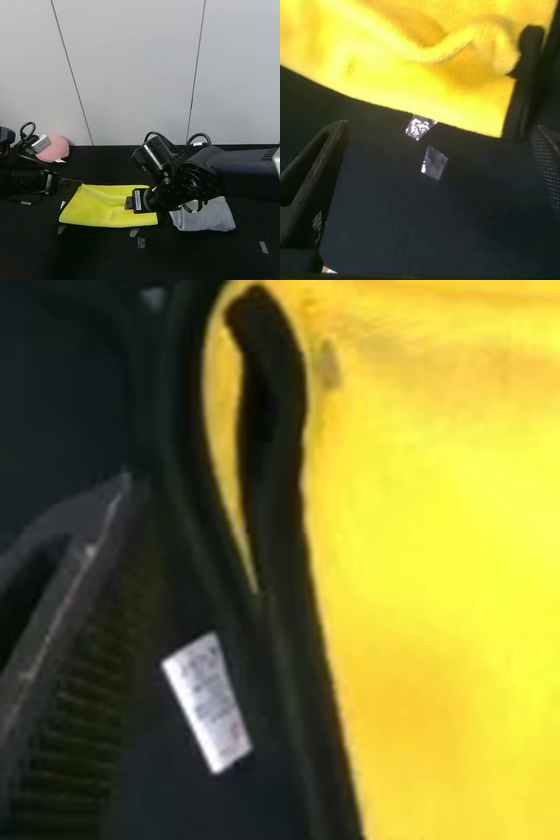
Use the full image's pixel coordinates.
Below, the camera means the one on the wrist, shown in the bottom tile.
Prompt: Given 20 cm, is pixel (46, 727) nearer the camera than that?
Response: yep

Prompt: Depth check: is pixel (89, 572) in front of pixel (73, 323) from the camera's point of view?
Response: yep

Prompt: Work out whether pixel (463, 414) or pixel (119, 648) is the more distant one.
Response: pixel (463, 414)

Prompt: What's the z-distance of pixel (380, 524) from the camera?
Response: about 22.6 cm

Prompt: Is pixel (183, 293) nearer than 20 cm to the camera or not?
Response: nope

